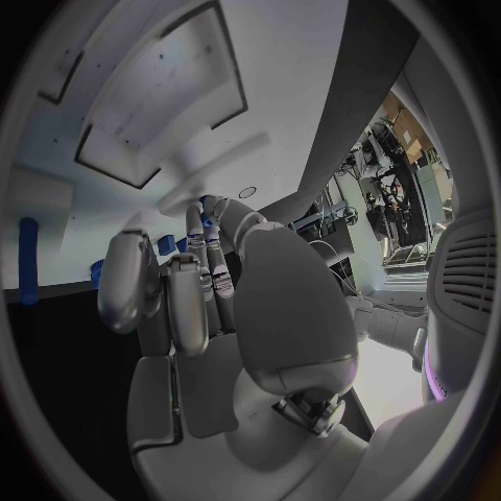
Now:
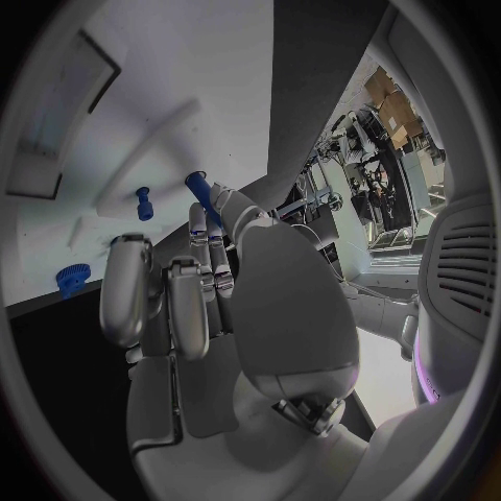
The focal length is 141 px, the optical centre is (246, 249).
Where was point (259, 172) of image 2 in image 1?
[291, 190]
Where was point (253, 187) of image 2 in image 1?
[281, 202]
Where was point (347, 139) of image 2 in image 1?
[362, 153]
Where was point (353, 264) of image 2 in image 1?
[368, 280]
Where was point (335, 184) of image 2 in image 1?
[351, 198]
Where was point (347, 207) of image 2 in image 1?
[362, 221]
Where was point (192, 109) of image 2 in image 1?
[263, 140]
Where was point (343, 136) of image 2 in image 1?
[359, 150]
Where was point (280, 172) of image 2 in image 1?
[307, 189]
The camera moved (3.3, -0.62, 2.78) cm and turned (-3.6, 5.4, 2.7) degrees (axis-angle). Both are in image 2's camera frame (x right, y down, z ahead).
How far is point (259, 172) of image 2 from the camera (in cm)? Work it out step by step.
Same point in image 1: (291, 190)
Lens distortion: too large to triangulate
Depth by eye ≈ 20.4 cm
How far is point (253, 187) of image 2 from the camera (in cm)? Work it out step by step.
Same point in image 1: (281, 202)
Lens distortion: too large to triangulate
Depth by eye ≈ 25.6 cm
